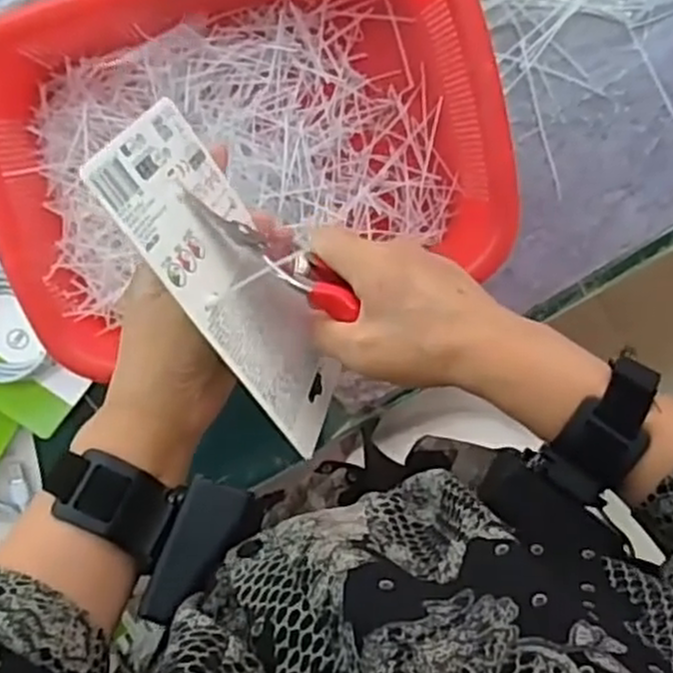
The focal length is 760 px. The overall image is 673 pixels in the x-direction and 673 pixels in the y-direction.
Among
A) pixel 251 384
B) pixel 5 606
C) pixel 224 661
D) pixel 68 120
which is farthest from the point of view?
pixel 68 120

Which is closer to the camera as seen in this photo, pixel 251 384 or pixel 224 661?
pixel 224 661

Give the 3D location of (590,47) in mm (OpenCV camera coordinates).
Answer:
(191, -217, 565)

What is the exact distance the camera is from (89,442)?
374 mm

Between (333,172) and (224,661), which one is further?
(333,172)

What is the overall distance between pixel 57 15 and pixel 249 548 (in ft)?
1.14

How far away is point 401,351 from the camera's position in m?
0.38

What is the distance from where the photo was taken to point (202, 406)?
15.73 inches

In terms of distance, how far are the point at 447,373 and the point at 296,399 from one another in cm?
8.5

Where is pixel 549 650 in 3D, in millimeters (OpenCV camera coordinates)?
(65, 95, 229)

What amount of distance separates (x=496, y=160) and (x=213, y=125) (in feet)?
0.65

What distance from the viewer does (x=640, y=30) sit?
56.3cm

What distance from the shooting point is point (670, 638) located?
279 millimetres

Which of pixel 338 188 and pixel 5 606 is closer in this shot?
pixel 5 606

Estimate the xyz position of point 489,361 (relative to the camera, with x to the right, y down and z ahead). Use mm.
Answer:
(75, 12, 370)

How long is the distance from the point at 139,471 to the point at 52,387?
0.25 meters

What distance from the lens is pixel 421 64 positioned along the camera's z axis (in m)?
0.55

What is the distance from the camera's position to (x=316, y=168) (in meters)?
0.55

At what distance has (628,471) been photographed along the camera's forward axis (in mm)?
346

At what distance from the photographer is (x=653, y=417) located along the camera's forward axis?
0.34 metres

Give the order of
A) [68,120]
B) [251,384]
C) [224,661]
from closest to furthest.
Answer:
1. [224,661]
2. [251,384]
3. [68,120]

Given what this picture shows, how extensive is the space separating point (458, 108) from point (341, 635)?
0.40m

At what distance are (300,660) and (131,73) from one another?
42.4 cm
